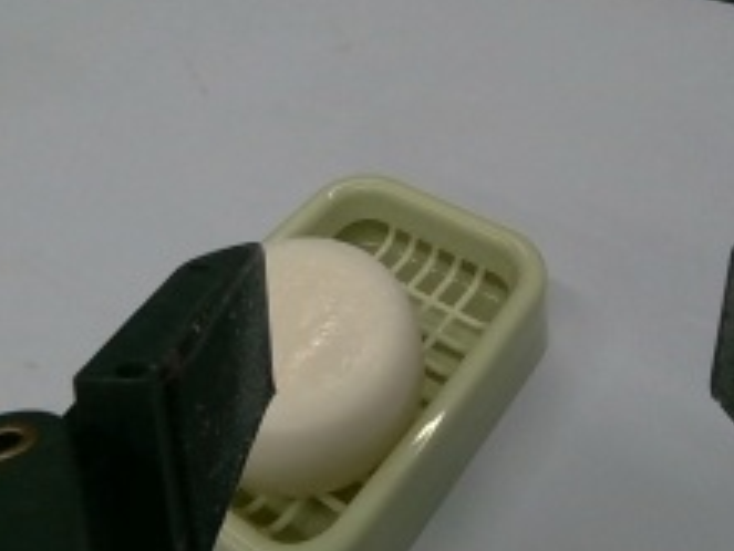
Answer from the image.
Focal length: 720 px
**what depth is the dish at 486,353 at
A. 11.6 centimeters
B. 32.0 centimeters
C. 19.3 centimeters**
C.

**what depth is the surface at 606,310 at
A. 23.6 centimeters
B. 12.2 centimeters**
A.

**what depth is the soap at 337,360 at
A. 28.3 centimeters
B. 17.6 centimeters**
B.

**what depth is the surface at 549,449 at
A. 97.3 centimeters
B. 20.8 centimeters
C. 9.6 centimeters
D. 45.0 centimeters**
B.

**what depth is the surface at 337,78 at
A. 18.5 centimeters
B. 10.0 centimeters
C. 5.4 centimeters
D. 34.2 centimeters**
D.

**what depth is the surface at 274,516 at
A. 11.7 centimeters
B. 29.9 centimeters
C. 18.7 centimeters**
C.

